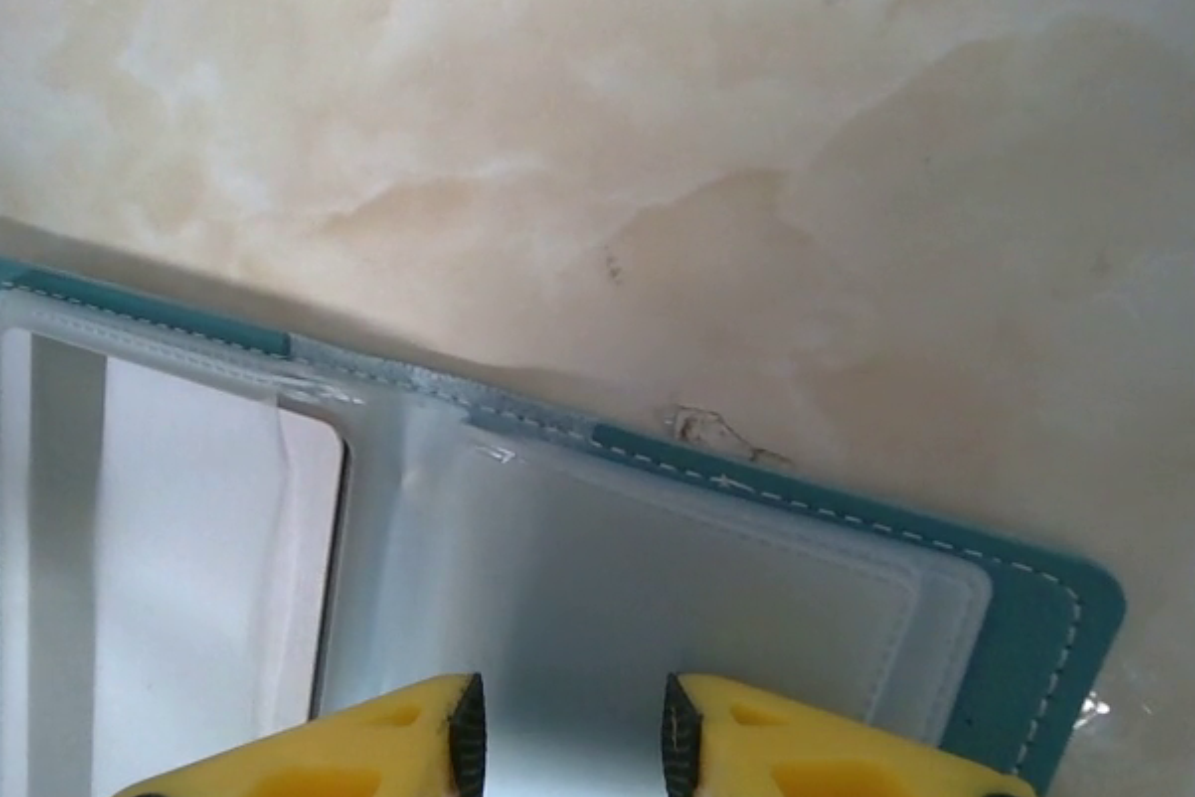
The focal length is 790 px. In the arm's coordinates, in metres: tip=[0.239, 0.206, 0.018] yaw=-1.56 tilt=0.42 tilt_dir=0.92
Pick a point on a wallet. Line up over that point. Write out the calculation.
Wallet: at (235, 529)
Going straight down, the gripper lands at: (585, 700)
Gap right in the picture ≈ -0.047 m
Gap up in the picture ≈ 0.019 m
Picture right, in the arm's axes = (cos(yaw), sin(yaw)) = (cos(-1.56), sin(-1.56)) = (0.011, -1.000)
Picture up, in the arm's axes = (-sin(yaw), cos(yaw)) = (1.000, 0.011)
Move = gap right · picture right + gap up · picture up = -0.047 · (0.011, -1.000) + 0.019 · (1.000, 0.011) = (0.018, 0.047) m
Goal = tip + move = (0.239, 0.206) + (0.018, 0.047) = (0.257, 0.253) m
Distance to move = √(0.018² + 0.047²) = 0.050 m
Lined up before the move (within 0.02 m)? 0.050 ≥ 0.02, so no
